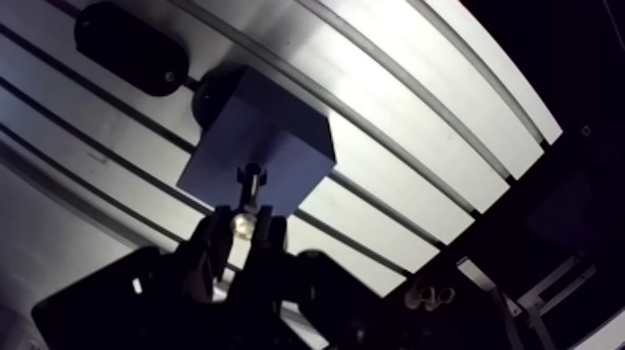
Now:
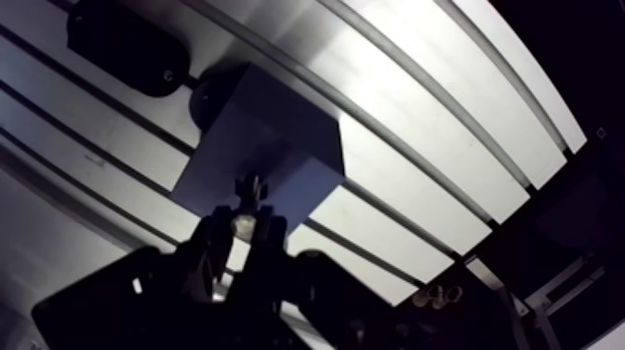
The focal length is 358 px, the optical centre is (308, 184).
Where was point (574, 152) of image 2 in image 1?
[550, 143]
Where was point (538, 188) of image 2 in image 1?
[517, 179]
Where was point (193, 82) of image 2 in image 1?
[194, 84]
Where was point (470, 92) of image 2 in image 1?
[447, 88]
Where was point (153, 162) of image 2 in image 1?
[155, 158]
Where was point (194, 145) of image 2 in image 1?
[195, 143]
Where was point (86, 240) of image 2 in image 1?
[89, 236]
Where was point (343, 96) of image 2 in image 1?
[332, 95]
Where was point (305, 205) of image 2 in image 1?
[297, 191]
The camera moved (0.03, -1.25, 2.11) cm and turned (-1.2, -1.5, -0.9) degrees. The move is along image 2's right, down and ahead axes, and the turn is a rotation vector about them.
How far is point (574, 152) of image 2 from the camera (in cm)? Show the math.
Same point in image 1: (550, 143)
Lens distortion: too large to triangulate
Depth by eye ~ 25.8 cm
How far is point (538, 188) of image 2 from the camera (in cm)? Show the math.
Same point in image 1: (517, 179)
Lens distortion: too large to triangulate
Depth by eye ~ 28.0 cm
